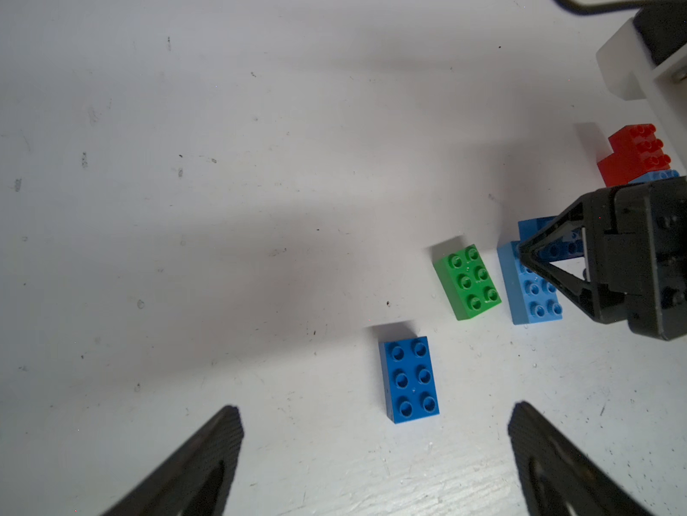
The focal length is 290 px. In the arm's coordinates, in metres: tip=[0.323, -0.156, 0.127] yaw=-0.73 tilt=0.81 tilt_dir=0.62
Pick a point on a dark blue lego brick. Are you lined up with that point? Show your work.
Dark blue lego brick: at (404, 355)
Going straight down, the gripper lands at: (336, 383)
Gap right in the picture: about 0.043 m
Gap up in the picture: about 0.017 m
Picture right, in the arm's axes = (cos(yaw), sin(yaw)) = (cos(-0.73), sin(-0.73)) = (0.745, -0.667)
Picture up, in the arm's axes = (-sin(yaw), cos(yaw)) = (0.667, 0.745)
Move = gap right * picture right + gap up * picture up = 0.043 * (0.745, -0.667) + 0.017 * (0.667, 0.745) = (0.043, -0.016) m
Goal = tip + move = (0.323, -0.156) + (0.043, -0.016) = (0.366, -0.172) m
Length of the move = sqrt(0.043^2 + (-0.016)^2) = 0.046 m
Lined up (within 0.02 m)? 0.046 >= 0.02, so no
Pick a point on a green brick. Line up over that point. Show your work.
Green brick: at (461, 269)
Going straight down, the gripper lands at: (336, 383)
Gap right in the picture: about 0.093 m
Gap up in the picture: about 0.076 m
Picture right, in the arm's axes = (cos(yaw), sin(yaw)) = (cos(-0.73), sin(-0.73)) = (0.745, -0.667)
Picture up, in the arm's axes = (-sin(yaw), cos(yaw)) = (0.667, 0.745)
Move = gap right * picture right + gap up * picture up = 0.093 * (0.745, -0.667) + 0.076 * (0.667, 0.745) = (0.120, -0.005) m
Goal = tip + move = (0.323, -0.156) + (0.120, -0.005) = (0.443, -0.161) m
Length of the move = sqrt(0.120^2 + (-0.005)^2) = 0.120 m
Lined up before moving (within 0.02 m)? 0.120 >= 0.02, so no
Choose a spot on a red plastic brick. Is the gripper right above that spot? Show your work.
Red plastic brick: at (638, 156)
Going straight down, the gripper lands at: (336, 383)
Gap right in the picture: about 0.277 m
Gap up in the picture: about 0.184 m
Picture right, in the arm's axes = (cos(yaw), sin(yaw)) = (cos(-0.73), sin(-0.73)) = (0.745, -0.667)
Picture up, in the arm's axes = (-sin(yaw), cos(yaw)) = (0.667, 0.745)
Move = gap right * picture right + gap up * picture up = 0.277 * (0.745, -0.667) + 0.184 * (0.667, 0.745) = (0.329, -0.048) m
Goal = tip + move = (0.323, -0.156) + (0.329, -0.048) = (0.652, -0.204) m
Length of the move = sqrt(0.329^2 + (-0.048)^2) = 0.332 m
Lined up (within 0.02 m)? 0.332 >= 0.02, so no
